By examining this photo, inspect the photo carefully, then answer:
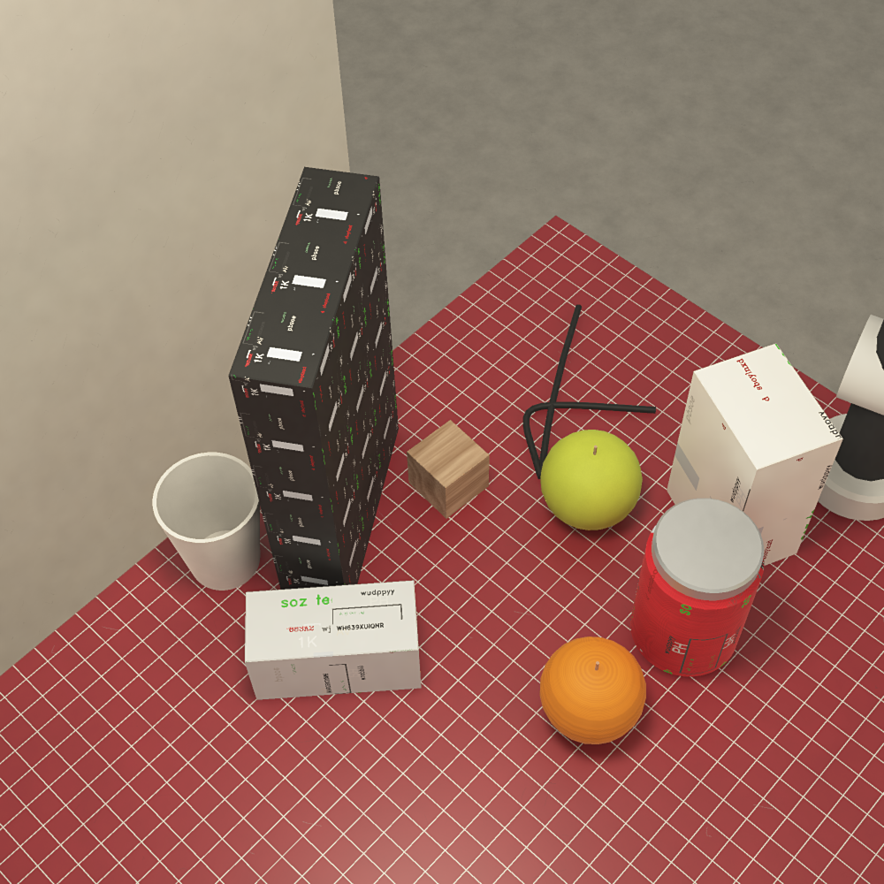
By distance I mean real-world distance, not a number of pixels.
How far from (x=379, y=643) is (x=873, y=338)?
43.2 cm

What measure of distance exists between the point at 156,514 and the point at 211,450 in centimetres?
69.2

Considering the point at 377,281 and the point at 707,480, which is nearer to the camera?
the point at 377,281

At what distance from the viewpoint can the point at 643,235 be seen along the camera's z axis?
257.1 centimetres

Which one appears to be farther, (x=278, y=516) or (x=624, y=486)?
(x=624, y=486)

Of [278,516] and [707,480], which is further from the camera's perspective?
[707,480]

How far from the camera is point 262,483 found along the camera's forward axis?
3.027 feet

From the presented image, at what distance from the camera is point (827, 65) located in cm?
284.2

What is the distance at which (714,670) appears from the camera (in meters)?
1.027

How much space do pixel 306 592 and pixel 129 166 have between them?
51.8cm

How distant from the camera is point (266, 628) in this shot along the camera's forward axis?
3.232 feet

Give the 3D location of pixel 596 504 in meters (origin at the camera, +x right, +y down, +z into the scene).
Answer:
(0.122, 0.049, 1.054)

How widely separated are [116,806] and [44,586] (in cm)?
65.9

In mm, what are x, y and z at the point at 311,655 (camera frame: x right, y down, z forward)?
(-95, 156, 972)

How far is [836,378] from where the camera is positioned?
7.765ft

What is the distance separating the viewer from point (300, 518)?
95.2 cm

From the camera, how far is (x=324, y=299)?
85.6cm
